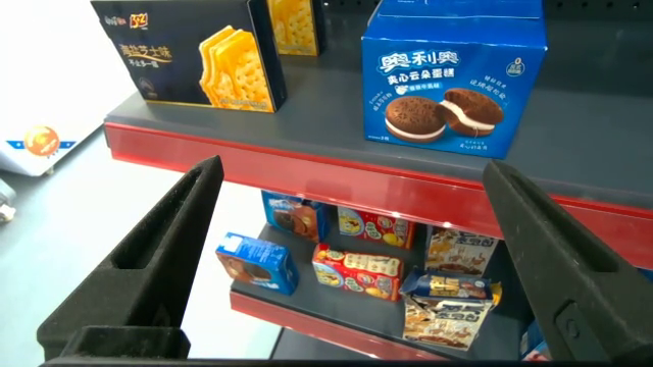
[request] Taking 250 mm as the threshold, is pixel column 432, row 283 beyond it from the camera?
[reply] Yes.
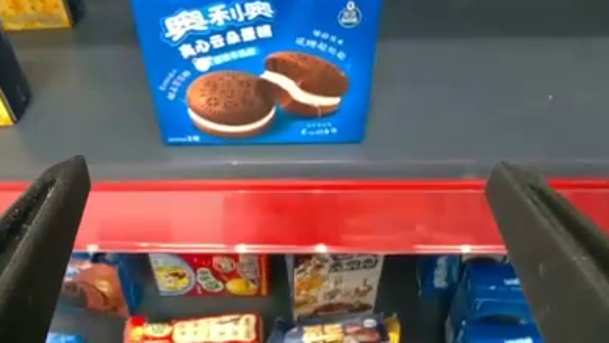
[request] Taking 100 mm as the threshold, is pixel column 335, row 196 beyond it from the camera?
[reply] Yes.
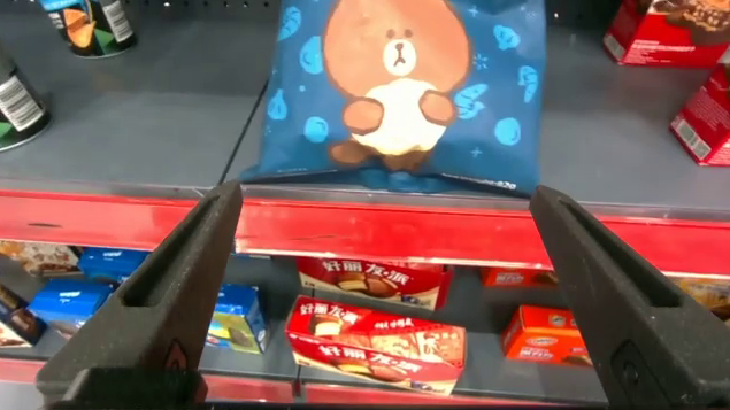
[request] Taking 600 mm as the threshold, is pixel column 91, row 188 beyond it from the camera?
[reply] No.
